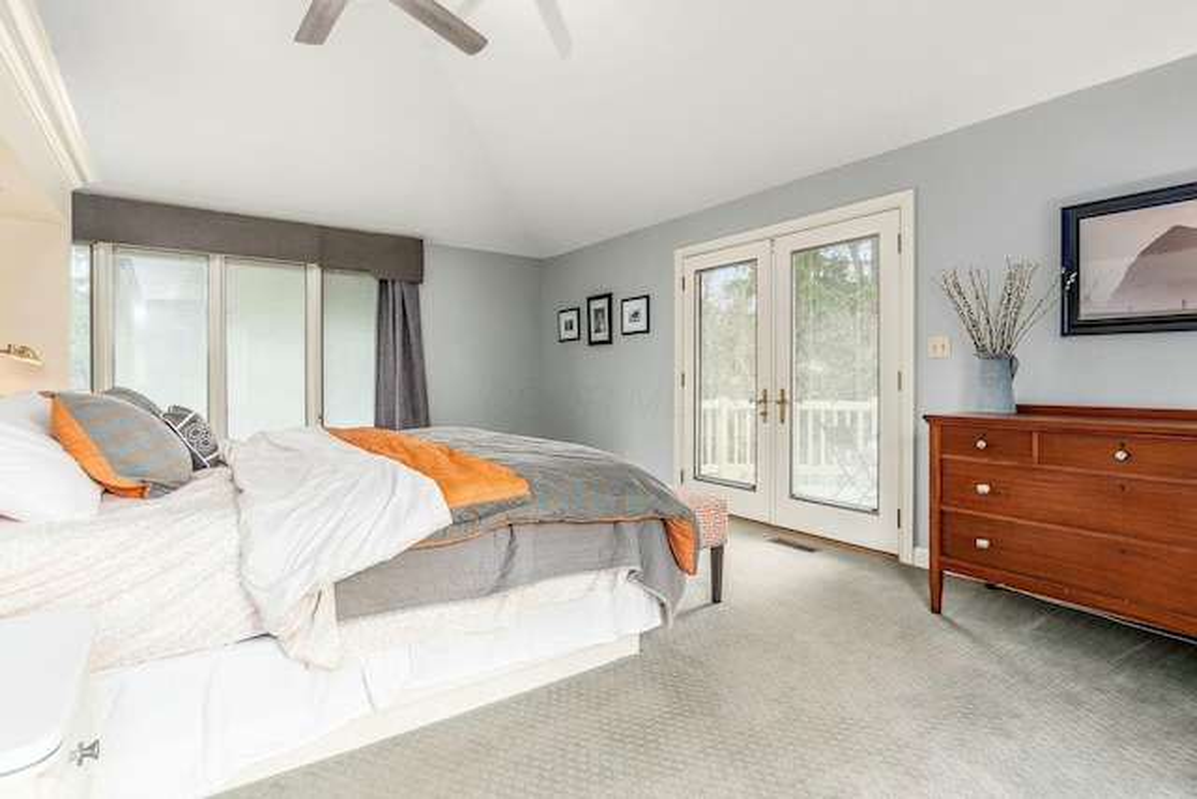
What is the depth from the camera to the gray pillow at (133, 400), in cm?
243.7
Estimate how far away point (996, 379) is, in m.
2.69
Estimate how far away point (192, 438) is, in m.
2.37
